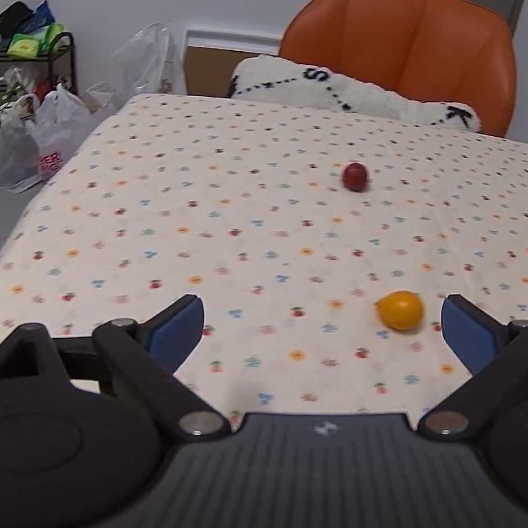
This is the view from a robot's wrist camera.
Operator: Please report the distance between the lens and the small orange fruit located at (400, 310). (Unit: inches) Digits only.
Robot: 9
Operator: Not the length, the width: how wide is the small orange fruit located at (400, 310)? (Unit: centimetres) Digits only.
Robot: 3
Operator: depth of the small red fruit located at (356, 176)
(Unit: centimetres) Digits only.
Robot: 36
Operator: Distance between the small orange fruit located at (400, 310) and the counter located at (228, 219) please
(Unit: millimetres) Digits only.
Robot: 142
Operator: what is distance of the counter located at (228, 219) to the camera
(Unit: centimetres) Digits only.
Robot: 30
